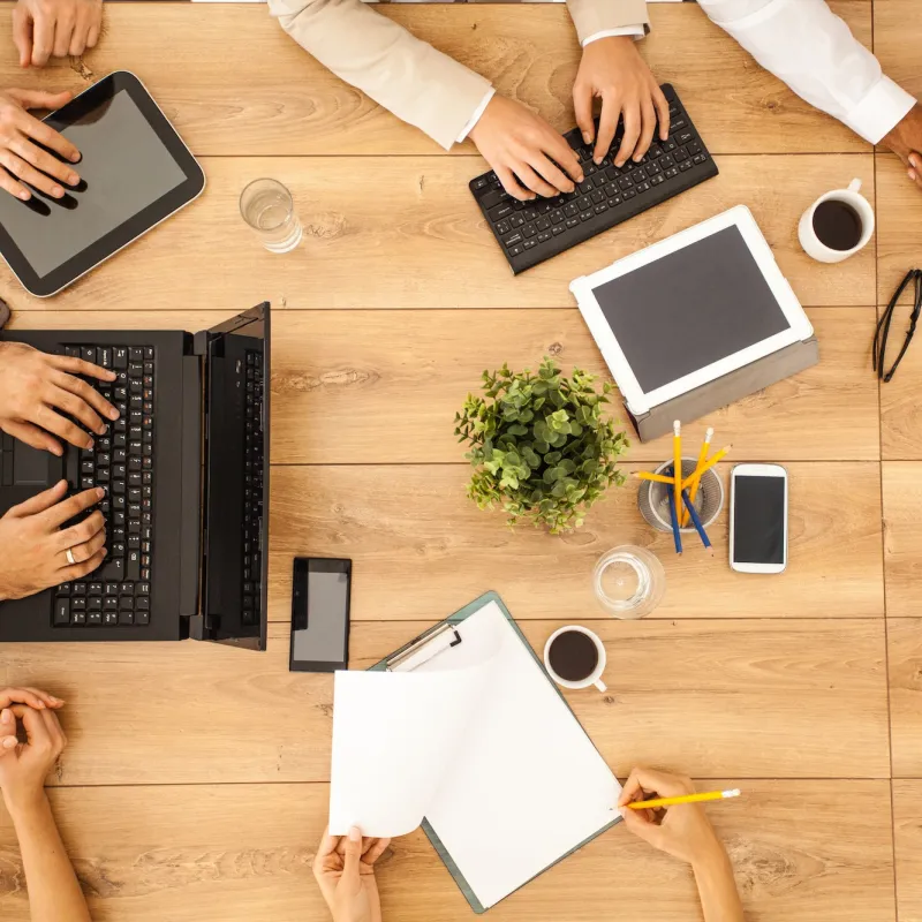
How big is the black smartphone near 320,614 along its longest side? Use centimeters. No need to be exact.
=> I'd say 14cm.
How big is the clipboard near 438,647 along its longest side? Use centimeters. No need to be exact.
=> I'd say 34cm.
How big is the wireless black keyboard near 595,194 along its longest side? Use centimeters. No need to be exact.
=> I'd say 28cm.
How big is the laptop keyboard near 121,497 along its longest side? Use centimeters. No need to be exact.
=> I'd say 33cm.
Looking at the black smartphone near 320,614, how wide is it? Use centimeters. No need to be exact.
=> Best guess: 7cm.
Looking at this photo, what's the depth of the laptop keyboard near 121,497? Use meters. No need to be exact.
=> Roughly 1.45m.
